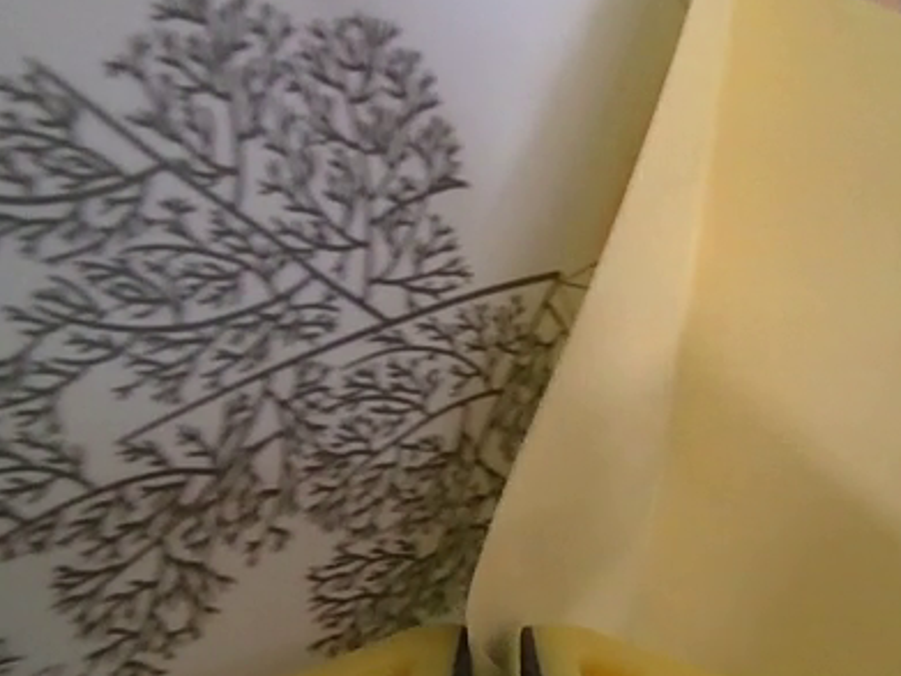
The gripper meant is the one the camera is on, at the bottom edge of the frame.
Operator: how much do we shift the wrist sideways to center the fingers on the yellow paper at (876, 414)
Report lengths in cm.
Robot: Maybe 4.8 cm to the right.
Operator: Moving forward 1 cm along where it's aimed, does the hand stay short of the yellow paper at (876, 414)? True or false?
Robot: true
